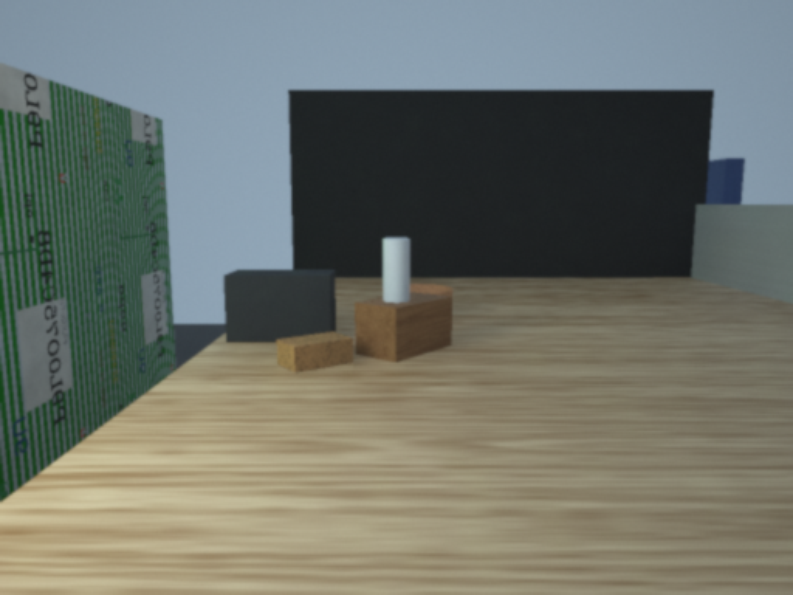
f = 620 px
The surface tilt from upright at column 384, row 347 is 0 degrees.
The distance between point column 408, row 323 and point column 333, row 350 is 8 cm.
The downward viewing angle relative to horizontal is 9 degrees.
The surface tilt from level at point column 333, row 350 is 90 degrees.
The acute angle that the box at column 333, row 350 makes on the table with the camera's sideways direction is 36 degrees.
